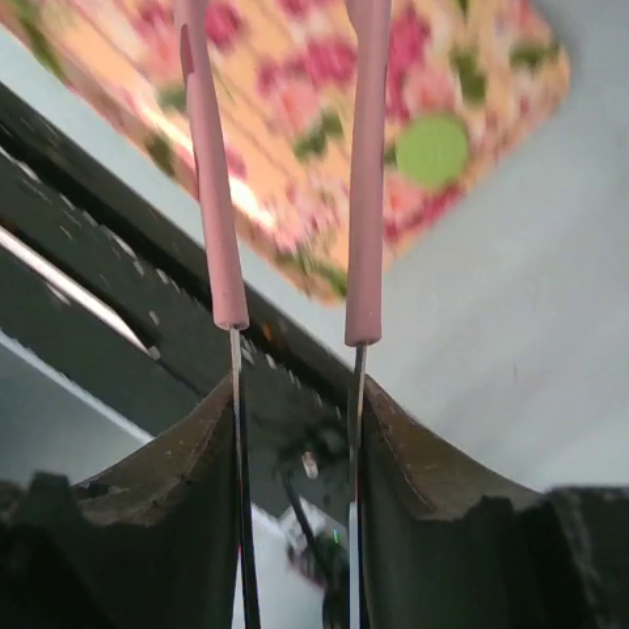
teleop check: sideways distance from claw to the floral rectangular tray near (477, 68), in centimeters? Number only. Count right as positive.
10.7

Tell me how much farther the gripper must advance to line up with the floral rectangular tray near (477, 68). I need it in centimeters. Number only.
24.5

